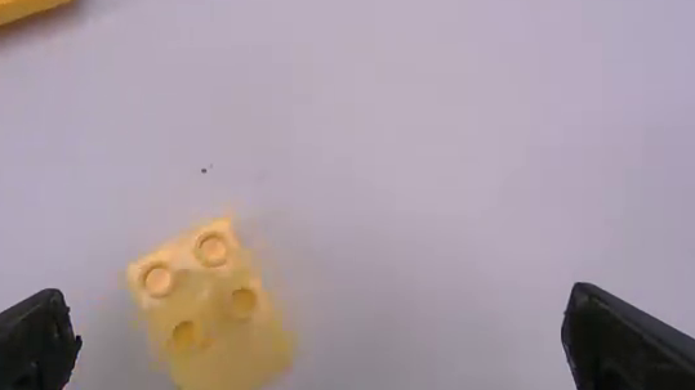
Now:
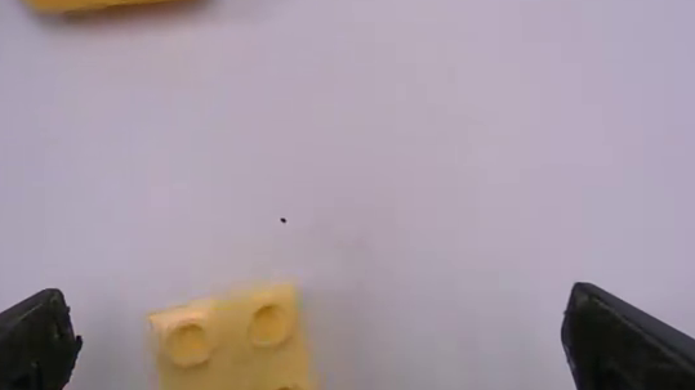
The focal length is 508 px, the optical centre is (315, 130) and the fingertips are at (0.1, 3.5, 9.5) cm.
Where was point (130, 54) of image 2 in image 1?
[24, 65]
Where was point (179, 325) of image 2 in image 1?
[145, 268]
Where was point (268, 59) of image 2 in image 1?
[150, 39]
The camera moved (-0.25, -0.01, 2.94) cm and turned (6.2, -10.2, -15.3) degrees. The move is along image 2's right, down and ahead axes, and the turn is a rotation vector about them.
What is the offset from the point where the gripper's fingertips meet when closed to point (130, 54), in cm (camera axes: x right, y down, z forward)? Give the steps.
In image 1: (24, 65)
Lens distortion: small, but the parallax is too slight for a reliable depth
Depth ~ 15.0 cm
Right of the camera = (x - centre x) * depth / focal length = (130 - 315) * 15.0 / 508 = -5.5 cm
Down from the camera = (y - centre y) * depth / focal length = (54 - 130) * 15.0 / 508 = -2.2 cm
From the fingertips = (right, down, depth) - fingertips = (-5.5, -2.2, 15.0) - (0.1, 3.5, 9.5) = (-5.6, -5.7, 5.5) cm
Between the fingers? no
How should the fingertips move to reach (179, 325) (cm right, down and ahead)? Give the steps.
In image 1: (145, 268)
Lens distortion: small
With the camera's turn undone = (145, 268) rotated by (-6.2, 10.2, 15.3) degrees = (200, 282)
Shift in y = 282 - 325 = -43 px
Pixels from centre = 282 - 130 = 152 px
Depth = (focal length * move down - pixels from centre * move ahead) / shift = (508 * (-0.01) - 152 * 2.94) / (-43) = (-5.08 - 446.88) / (-43) = -451.96 / (-43) = 10.5 cm
Right of the camera = (x - centre x) * depth / focal length = (179 - 315) * 10.5 / 508 = -2.8 cm
Down from the camera = (y - centre y) * depth / focal length = (325 - 130) * 10.5 / 508 = 4.0 cm
From the fingertips = (right, down, depth) - fingertips = (-2.8, 4.0, 10.5) - (0.1, 3.5, 9.5) = (-2.9, 0.5, 1.0) cm
Between the fingers? maybe
